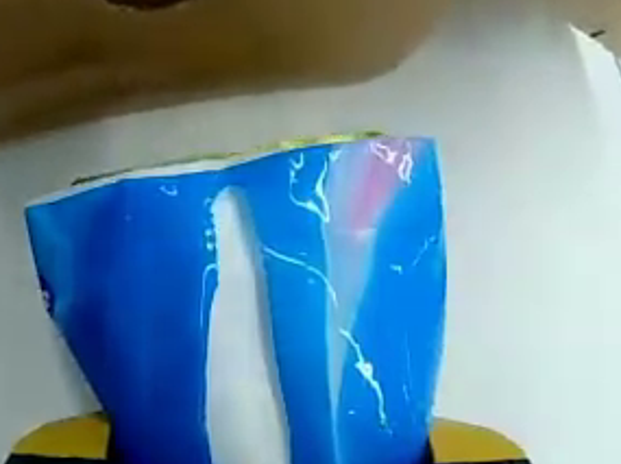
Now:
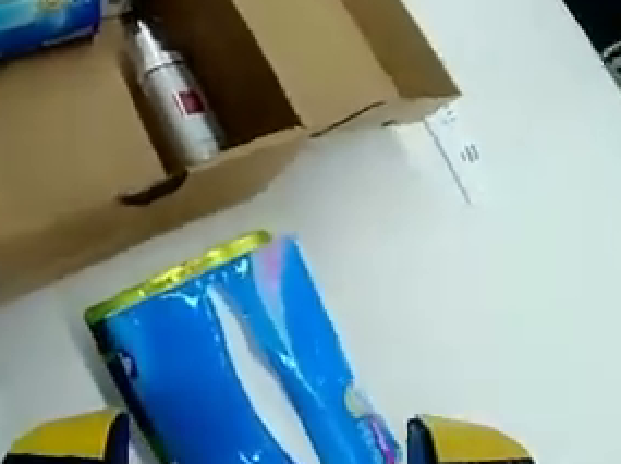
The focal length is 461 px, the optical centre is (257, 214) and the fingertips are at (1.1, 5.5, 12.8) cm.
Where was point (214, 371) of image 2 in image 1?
[178, 331]
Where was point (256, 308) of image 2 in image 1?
[310, 249]
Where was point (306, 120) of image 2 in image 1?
out of view
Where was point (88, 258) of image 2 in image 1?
[80, 101]
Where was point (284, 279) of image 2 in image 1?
[392, 208]
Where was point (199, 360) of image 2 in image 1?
[164, 308]
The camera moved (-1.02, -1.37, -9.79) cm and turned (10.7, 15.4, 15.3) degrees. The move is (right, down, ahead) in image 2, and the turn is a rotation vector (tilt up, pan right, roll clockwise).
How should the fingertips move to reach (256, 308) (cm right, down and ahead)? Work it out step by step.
In image 1: (310, 249)
Lens distortion: small
With the camera's turn undone = (310, 249) rotated by (-10.7, -15.4, -15.3) degrees = (206, 338)
Parallax in x = 206 - 256 = -50 px
Pixels from centre = 206 - 257 = -51 px
Depth = (focal length · move right - pixels from centre · move ahead) / parallax = (461 · (-1.02) - (-51) · (-9.79)) / (-50) = (-470.22 - 499.29) / (-50) = -969.51 / (-50) = 19.4 cm
Right of the camera = (x - centre x) · depth / focal length = (256 - 257) · 19.4 / 461 = 0.0 cm
Down from the camera = (y - centre y) · depth / focal length = (308 - 214) · 19.4 / 461 = 4.0 cm
From the fingertips = (right, down, depth) - fingertips = (0.0, 4.0, 19.4) - (1.1, 5.5, 12.8) = (-1.1, -1.5, 6.6) cm
Between the fingers? no
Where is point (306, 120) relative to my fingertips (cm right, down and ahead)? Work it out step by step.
In image 1: out of view, so can't triangulate
Depth ≈ 21.1 cm
Right of the camera = (x - centre x) · depth / focal length = (306 - 257) · 21.1 / 461 = 2.2 cm
Down from the camera = (y - centre y) · depth / focal length = (120 - 214) · 21.1 / 461 = -4.3 cm
From the fingertips = (right, down, depth) - fingertips = (2.2, -4.3, 21.1) - (1.1, 5.5, 12.8) = (1.1, -9.8, 8.3) cm
Between the fingers? no
